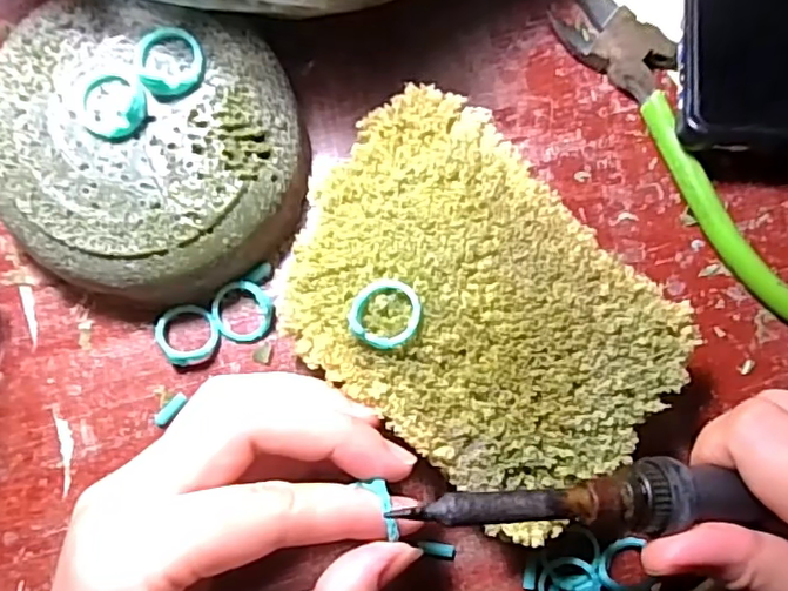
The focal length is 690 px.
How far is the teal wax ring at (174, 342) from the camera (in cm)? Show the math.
Endpoints: (153, 336), (220, 336)
Real size ≈ 2.5 cm
Apparent size = 220 − 153 = 67 px
Distance from the camera = focal length × real size / apparent size = 690 × 2.5 / 67 = 25.7 cm
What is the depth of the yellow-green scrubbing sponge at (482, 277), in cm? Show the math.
Endpoints: (322, 178), (638, 439)
Real size ≈ 14.1 cm
Apparent size = √((638 − 322)² + (439 − 178)²) = 410 px
Distance from the camera = focal length × real size / apparent size = 690 × 14.1 / 410 = 23.7 cm
